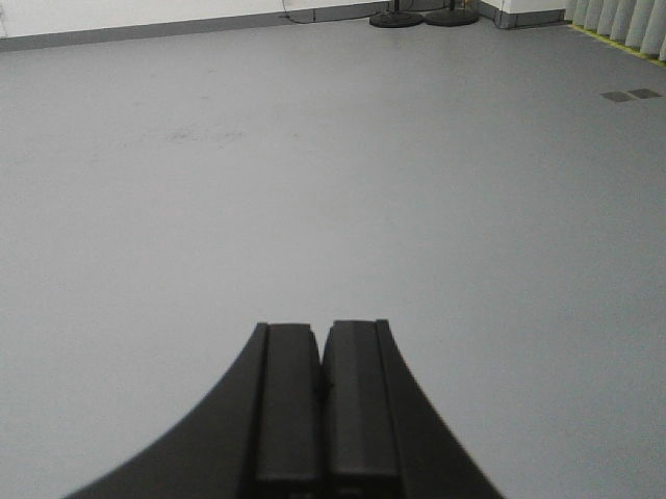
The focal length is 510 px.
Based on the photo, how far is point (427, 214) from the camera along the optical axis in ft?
5.37

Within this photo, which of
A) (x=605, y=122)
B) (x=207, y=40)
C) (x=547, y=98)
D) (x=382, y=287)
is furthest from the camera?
(x=207, y=40)

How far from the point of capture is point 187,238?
5.293 feet

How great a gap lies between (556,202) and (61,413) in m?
1.49

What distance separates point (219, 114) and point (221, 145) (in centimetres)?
32.8

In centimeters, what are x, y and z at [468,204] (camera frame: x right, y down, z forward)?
(48.0, -7.3, 167.1)

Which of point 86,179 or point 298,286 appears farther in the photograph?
point 86,179

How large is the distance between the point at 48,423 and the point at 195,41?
2.89 meters

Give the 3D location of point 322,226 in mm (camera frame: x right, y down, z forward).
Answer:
(3, -2, 1624)

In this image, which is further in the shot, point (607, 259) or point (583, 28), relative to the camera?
point (583, 28)

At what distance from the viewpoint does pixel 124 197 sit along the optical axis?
1847 millimetres

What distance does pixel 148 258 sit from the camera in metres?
1.54

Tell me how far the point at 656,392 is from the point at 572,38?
2517 mm

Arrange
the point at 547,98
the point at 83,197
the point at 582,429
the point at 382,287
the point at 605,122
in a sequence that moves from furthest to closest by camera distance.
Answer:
the point at 547,98
the point at 605,122
the point at 83,197
the point at 382,287
the point at 582,429

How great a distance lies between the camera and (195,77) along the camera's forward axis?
2.85 meters

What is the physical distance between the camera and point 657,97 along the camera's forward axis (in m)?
2.26

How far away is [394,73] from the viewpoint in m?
2.73

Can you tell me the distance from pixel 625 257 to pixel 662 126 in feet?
3.08

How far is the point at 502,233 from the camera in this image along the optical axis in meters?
1.53

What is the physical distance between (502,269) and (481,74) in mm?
1565

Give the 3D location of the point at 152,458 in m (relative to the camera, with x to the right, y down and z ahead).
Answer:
(-0.028, 0.039, 0.087)

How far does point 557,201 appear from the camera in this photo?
5.408 ft
